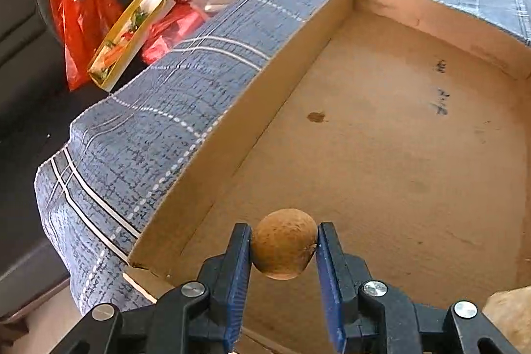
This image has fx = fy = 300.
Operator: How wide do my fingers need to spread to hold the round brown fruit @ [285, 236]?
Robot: about 2.4 cm
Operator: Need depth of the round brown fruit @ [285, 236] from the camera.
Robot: about 10.8 cm
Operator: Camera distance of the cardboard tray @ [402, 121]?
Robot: about 19.7 cm
